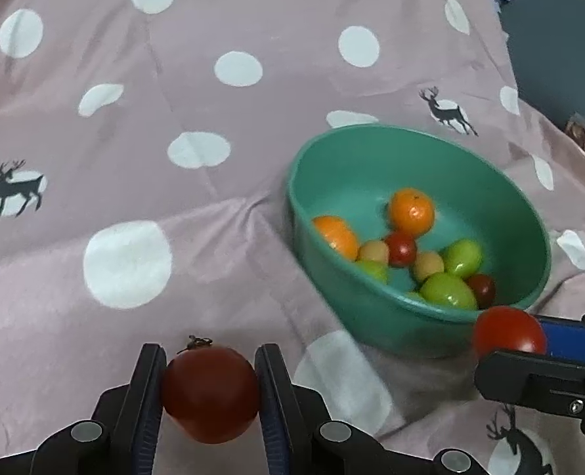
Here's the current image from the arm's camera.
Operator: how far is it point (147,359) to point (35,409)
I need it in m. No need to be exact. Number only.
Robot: 0.17
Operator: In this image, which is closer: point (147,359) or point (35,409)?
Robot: point (147,359)
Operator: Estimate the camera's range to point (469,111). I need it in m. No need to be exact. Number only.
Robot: 0.59
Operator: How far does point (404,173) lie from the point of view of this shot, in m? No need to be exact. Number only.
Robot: 0.37
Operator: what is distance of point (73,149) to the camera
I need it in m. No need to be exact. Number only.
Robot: 0.39
